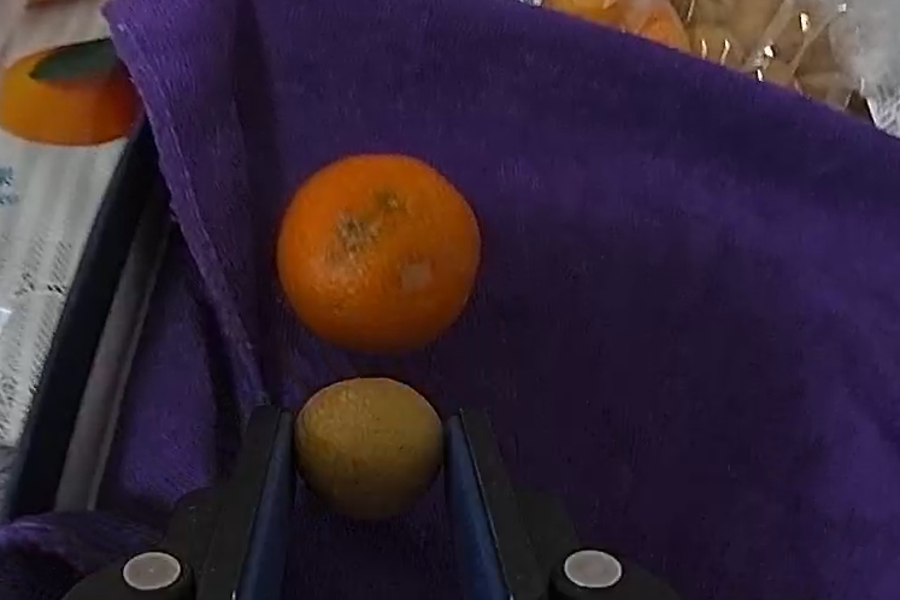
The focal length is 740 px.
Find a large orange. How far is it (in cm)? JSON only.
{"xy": [376, 234], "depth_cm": 13.9}
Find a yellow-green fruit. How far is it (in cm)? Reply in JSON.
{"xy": [369, 440], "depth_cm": 10.9}
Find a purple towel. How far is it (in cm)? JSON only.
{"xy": [704, 331], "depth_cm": 17.7}
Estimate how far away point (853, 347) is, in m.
0.184
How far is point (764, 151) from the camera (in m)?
0.200
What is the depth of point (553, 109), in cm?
19.3
